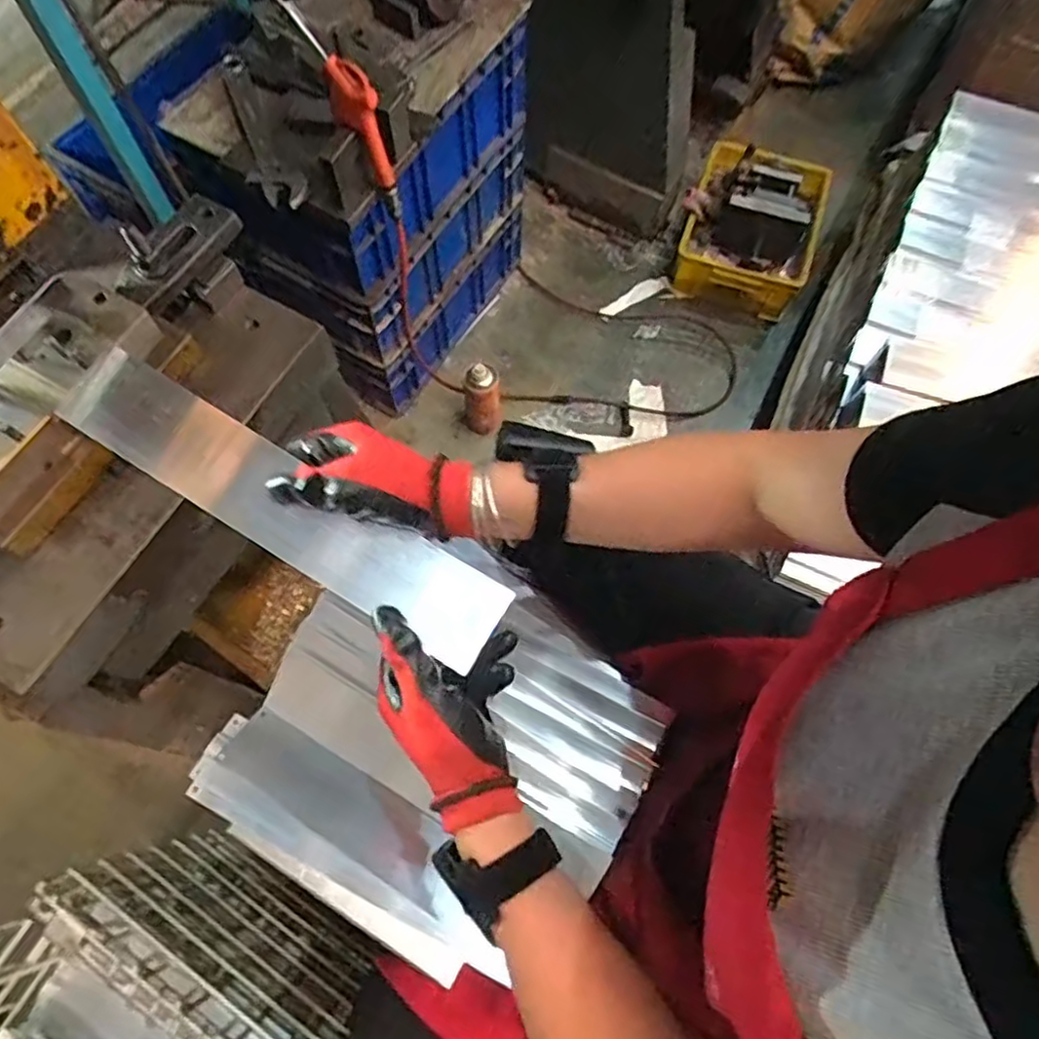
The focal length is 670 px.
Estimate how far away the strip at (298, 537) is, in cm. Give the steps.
Opposite edges: (83, 380), (490, 635)
Real size ≈ 32.2 cm
Size in pixels = √((490 - 83)² + (635 - 380)²) = 480 px
Depth = focal length · real size / size in pixels = 670 · 32.2 / 480 = 44.9 cm
